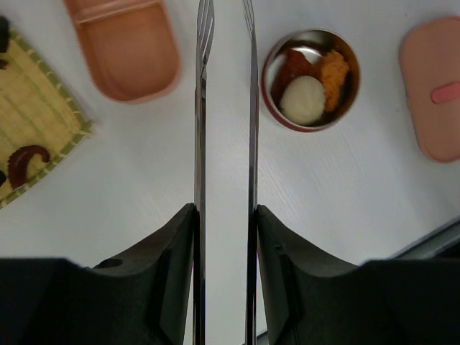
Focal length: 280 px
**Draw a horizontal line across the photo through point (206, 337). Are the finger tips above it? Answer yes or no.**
Yes.

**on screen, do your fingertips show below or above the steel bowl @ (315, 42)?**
The fingertips appear below the steel bowl @ (315, 42) in the image.

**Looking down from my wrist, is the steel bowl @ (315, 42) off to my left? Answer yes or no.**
No

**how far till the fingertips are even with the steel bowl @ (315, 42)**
That'd be 25.2 centimetres.

